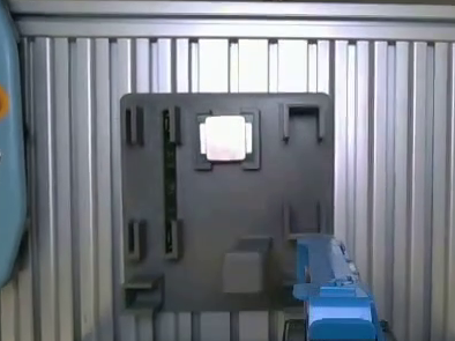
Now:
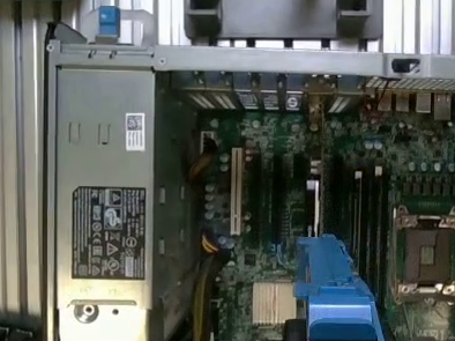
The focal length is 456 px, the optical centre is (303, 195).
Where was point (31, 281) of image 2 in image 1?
out of view
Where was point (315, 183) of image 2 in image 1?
out of view
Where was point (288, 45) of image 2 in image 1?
[232, 318]
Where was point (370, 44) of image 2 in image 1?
hidden
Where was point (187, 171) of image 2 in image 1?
out of view
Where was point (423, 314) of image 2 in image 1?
out of view
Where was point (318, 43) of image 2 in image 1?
[262, 317]
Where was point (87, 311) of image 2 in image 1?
out of view
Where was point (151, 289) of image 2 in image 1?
out of view
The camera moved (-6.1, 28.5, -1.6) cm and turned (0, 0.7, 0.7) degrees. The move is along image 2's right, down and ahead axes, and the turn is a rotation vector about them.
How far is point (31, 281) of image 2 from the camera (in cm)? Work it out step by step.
Match in image 1: out of view, so can't triangulate
Depth ~ 48.1 cm
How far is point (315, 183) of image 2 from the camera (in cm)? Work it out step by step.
Match in image 1: out of view, so can't triangulate
Depth ~ 39.7 cm
